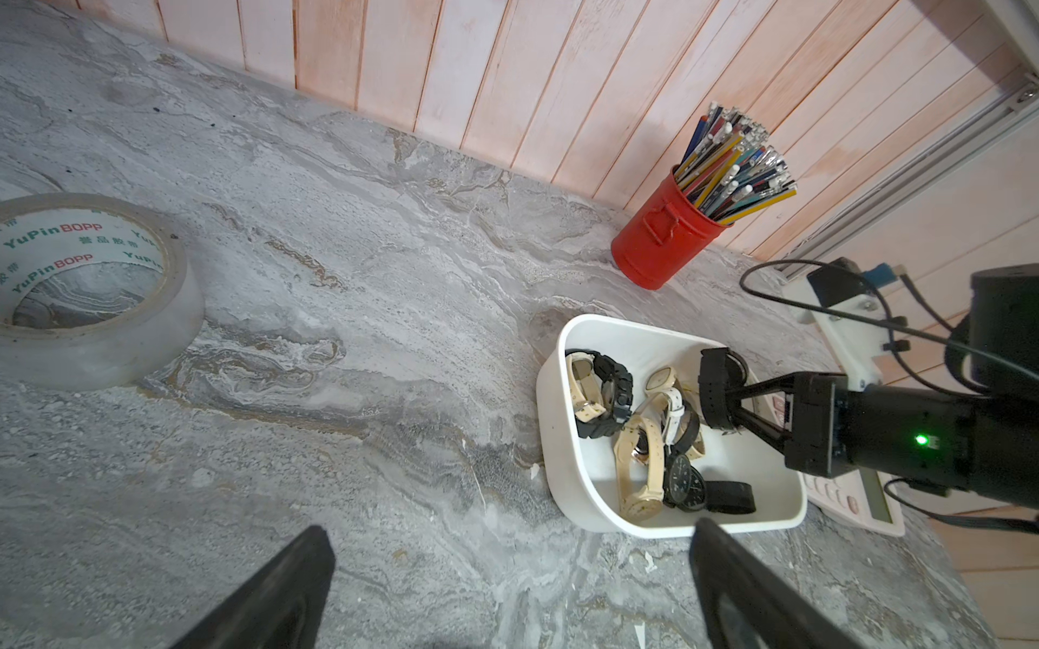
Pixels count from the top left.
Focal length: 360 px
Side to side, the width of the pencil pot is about 11.0 cm.
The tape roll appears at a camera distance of 20.4 cm.
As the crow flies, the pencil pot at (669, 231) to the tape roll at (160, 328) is 44.2 cm.
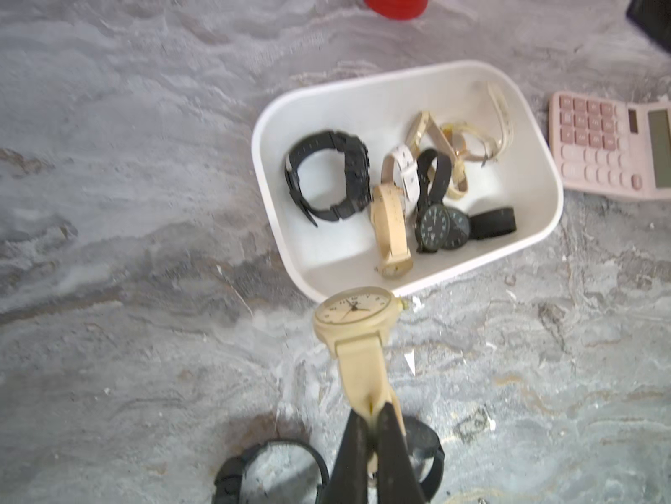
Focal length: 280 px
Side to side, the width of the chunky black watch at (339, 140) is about 6.9 cm.
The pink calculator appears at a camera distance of 32.4 cm.
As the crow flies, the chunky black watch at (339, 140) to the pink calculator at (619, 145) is 32.2 cm.
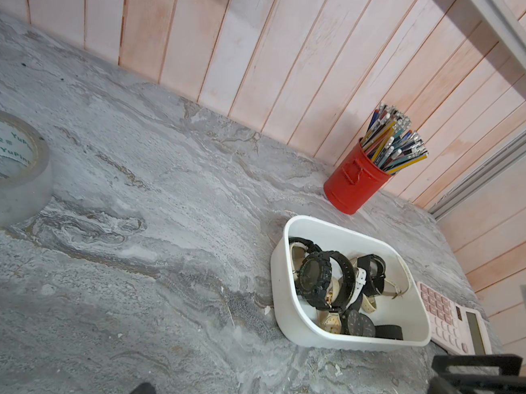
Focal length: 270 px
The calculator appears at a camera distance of 50.1 cm.
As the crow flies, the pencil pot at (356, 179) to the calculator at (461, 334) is 33.0 cm.
